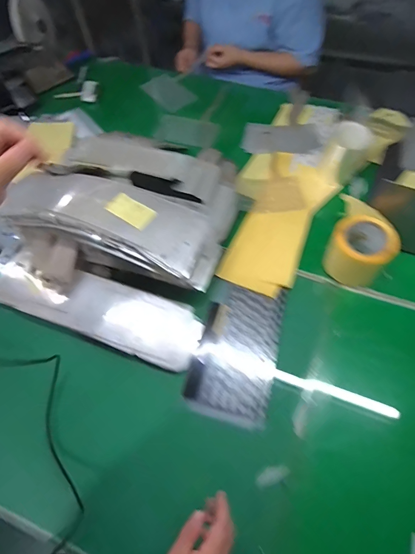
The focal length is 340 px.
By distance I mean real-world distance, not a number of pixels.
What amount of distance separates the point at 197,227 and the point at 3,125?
0.363 meters

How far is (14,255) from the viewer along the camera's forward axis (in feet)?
2.532

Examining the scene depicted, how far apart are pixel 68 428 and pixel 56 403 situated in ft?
0.170

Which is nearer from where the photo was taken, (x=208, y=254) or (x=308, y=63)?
(x=208, y=254)

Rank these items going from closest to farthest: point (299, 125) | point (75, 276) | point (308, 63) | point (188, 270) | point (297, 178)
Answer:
point (188, 270) → point (75, 276) → point (297, 178) → point (299, 125) → point (308, 63)

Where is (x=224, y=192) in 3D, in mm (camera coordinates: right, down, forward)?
(40, -196, 791)

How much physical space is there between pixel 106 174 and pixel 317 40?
895 mm

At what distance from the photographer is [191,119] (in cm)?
102.7

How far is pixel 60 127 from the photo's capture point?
1.002 meters

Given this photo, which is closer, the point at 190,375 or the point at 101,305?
the point at 190,375

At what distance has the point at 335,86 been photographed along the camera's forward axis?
1.804 meters

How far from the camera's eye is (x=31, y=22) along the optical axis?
1400 mm

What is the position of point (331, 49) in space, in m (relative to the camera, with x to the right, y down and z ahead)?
(0.607, -1.119, 1.671)

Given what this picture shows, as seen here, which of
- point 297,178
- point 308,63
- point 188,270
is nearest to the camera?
point 188,270

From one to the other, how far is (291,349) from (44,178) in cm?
62.8

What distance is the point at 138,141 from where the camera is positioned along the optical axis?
84.2 centimetres

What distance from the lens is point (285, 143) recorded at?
3.225ft

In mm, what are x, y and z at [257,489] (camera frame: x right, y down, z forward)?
(82, 351, 561)

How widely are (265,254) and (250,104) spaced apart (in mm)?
705

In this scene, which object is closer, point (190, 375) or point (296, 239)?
point (190, 375)

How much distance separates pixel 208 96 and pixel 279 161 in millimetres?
391

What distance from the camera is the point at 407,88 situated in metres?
1.707

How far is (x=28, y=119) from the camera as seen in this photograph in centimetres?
104.6
